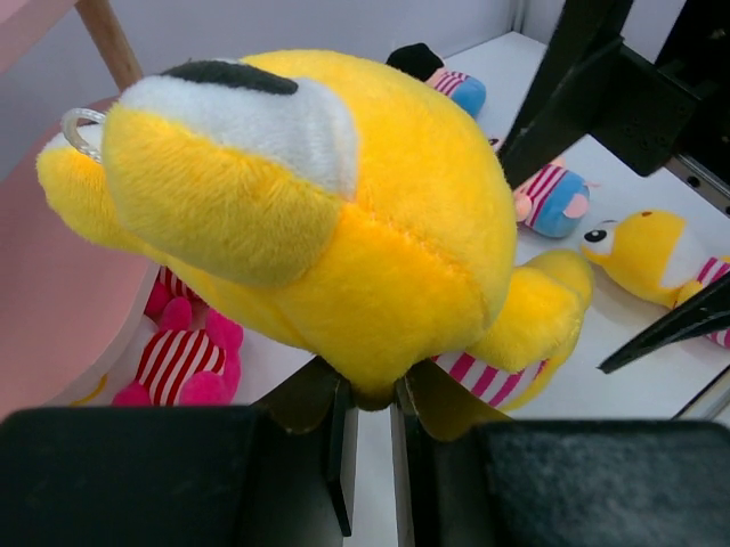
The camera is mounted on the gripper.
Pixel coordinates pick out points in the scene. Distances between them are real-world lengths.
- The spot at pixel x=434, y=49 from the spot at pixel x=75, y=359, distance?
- They're about 861mm apart.
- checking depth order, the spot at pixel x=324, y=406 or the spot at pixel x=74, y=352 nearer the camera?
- It looks like the spot at pixel x=324, y=406 is nearer.
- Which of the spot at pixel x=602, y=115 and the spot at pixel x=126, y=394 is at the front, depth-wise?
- The spot at pixel x=602, y=115 is closer to the camera.
